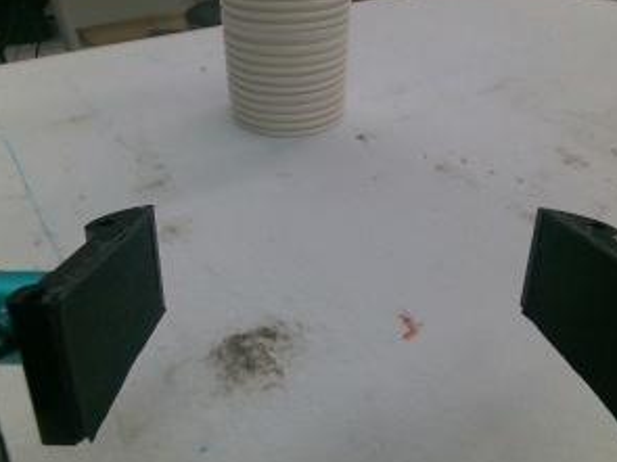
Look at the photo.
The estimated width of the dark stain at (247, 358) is 0.028m.
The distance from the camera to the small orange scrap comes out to 0.162m.
